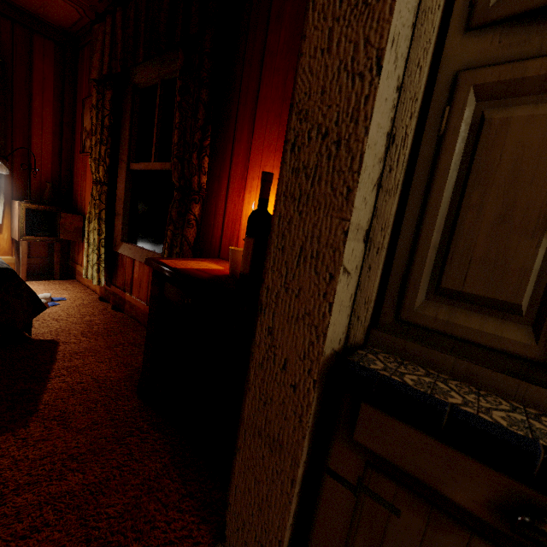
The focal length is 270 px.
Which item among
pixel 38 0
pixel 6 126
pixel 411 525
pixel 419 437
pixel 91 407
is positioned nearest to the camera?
pixel 419 437

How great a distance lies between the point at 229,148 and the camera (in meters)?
1.79

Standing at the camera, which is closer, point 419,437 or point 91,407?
point 419,437

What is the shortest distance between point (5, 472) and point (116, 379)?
668mm

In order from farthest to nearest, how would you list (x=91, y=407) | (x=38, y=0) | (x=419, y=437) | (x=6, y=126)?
(x=6, y=126), (x=38, y=0), (x=91, y=407), (x=419, y=437)

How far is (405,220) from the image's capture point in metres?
0.70

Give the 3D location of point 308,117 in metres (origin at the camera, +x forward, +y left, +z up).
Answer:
(0.67, -0.09, 0.38)

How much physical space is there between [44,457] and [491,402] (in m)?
1.60

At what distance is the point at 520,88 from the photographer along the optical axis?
1.85 ft

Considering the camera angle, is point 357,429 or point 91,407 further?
point 91,407

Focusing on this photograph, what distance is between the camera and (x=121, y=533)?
922mm

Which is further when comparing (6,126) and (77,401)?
(6,126)

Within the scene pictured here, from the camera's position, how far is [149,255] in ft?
7.86

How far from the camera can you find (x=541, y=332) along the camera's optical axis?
549mm

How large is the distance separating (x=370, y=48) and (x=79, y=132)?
4042 millimetres

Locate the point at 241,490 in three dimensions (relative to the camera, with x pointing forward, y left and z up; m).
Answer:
(0.85, 0.10, -0.67)

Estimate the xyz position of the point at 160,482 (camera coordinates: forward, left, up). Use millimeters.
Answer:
(1116, 462, -853)

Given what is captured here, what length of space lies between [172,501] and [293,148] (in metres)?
1.32

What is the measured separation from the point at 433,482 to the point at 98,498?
3.82 feet

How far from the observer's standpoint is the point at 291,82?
1.49 metres

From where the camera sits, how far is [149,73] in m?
2.31

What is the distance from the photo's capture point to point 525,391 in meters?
0.56

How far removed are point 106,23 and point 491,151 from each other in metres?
3.21
